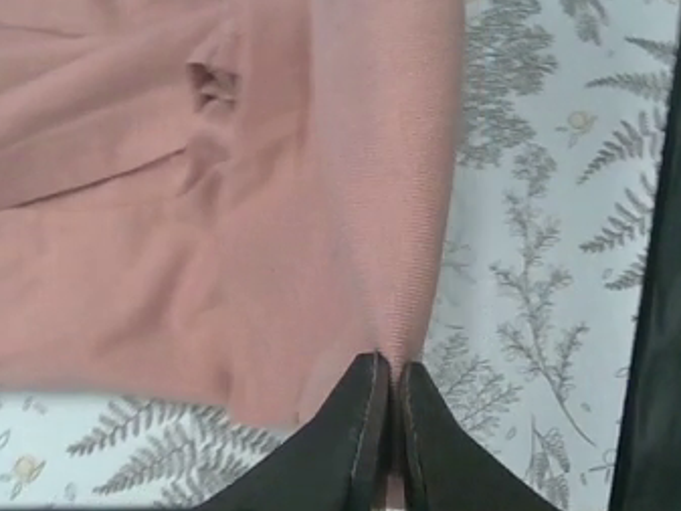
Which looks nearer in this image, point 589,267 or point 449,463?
point 449,463

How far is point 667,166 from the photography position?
13.38 inches

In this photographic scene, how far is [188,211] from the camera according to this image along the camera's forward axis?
1.094 ft

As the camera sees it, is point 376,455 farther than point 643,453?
No

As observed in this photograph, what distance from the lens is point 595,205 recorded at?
0.338 m

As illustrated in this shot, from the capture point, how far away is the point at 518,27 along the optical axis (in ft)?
1.135

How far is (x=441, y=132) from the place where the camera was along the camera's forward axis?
6.62 inches

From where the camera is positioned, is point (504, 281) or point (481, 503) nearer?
point (481, 503)

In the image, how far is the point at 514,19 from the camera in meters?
0.346

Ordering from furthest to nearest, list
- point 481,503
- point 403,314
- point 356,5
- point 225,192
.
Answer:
point 225,192, point 356,5, point 403,314, point 481,503

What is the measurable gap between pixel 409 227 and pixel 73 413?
22.0cm

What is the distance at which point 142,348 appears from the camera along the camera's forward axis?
328mm

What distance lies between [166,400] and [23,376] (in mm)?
59

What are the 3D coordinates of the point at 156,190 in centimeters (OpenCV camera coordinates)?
(-7.6, -2.7, 33.8)

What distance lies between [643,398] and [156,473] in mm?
207

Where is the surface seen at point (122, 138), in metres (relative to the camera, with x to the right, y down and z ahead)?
(-0.090, -0.048, 0.336)

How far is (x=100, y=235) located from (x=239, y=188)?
6.5 cm

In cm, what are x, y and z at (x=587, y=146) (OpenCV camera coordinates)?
(10.8, -4.8, 34.1)

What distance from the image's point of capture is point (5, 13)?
0.346m

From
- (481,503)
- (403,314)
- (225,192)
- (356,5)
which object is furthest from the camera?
(225,192)

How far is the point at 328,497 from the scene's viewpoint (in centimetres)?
8.2

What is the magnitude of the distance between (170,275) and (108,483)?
3.48 inches

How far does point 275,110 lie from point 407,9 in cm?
15.2
